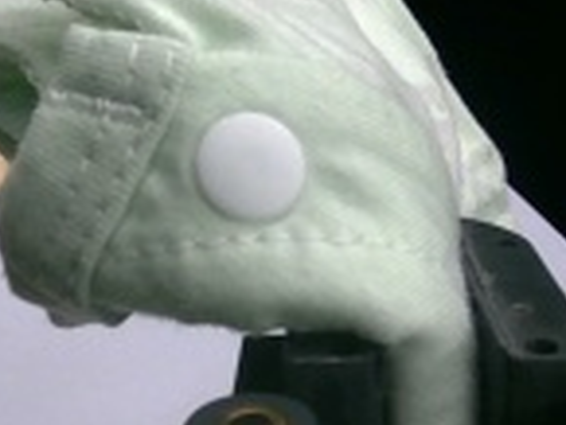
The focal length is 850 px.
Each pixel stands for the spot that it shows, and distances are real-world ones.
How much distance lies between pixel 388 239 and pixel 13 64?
5.2cm

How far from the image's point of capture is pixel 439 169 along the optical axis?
93 millimetres

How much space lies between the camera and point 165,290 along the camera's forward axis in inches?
3.26

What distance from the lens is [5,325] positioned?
424 mm

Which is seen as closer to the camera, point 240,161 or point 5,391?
point 240,161

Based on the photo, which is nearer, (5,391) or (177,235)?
(177,235)

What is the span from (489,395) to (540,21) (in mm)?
1276

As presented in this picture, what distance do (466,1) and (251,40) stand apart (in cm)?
134.3

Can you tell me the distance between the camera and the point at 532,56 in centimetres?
127.8

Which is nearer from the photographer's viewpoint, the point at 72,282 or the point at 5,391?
the point at 72,282

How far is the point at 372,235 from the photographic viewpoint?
0.276 ft

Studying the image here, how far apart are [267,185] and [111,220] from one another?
16 millimetres

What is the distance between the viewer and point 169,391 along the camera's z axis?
43.0 centimetres

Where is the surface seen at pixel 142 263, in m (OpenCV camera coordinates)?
(-0.013, 0.005, 0.083)

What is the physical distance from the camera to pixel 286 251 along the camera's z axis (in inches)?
3.22

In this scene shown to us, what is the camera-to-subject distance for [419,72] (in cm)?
11.2

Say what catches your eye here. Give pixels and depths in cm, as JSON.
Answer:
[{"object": "white snap button", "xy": [255, 165], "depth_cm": 8.2}]

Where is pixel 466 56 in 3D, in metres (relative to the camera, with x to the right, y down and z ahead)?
(0.300, -0.254, 1.370)
